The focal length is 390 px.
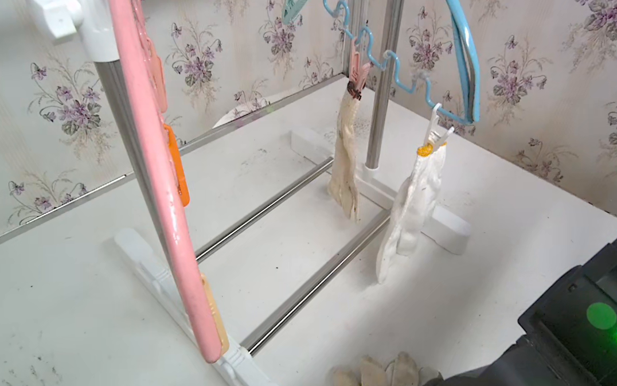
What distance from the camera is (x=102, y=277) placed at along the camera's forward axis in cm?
58.0

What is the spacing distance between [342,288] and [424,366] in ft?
0.486

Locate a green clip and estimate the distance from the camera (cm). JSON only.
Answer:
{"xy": [292, 5], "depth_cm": 86.9}

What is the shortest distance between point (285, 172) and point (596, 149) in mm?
604

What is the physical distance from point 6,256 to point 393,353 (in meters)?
0.592

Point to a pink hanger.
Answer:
(151, 127)

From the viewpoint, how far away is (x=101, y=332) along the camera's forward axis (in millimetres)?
520

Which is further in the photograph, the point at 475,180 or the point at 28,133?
the point at 475,180

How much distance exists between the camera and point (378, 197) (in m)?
0.678

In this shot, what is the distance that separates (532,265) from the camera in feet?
1.958

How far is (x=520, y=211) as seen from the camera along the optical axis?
2.233 feet

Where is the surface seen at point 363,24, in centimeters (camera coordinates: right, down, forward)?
(14.4, -40.8, 100.1)

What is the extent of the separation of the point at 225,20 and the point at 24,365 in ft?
2.066

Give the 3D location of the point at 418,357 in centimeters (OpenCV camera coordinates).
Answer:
(14.5, 20.1, 49.5)

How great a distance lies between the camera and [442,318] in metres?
0.533

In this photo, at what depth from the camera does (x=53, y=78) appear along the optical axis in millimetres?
623

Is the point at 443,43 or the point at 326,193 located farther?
the point at 443,43

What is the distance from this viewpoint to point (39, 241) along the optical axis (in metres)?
0.628

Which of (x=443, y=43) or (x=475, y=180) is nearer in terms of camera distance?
(x=475, y=180)
